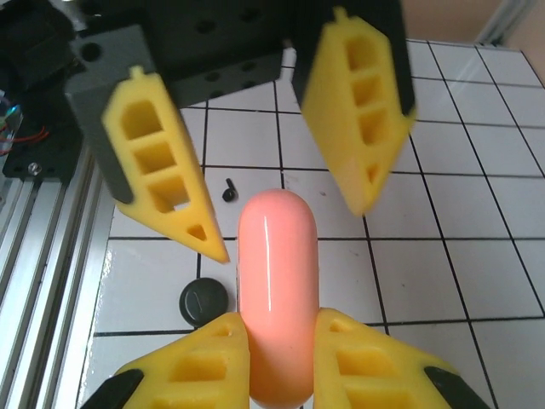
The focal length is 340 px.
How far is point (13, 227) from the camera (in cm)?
35.5
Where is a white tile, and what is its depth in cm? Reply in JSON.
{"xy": [496, 290], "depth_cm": 39.8}
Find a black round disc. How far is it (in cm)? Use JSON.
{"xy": [203, 298], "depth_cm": 33.1}
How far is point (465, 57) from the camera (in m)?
0.622
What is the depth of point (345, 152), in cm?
11.6
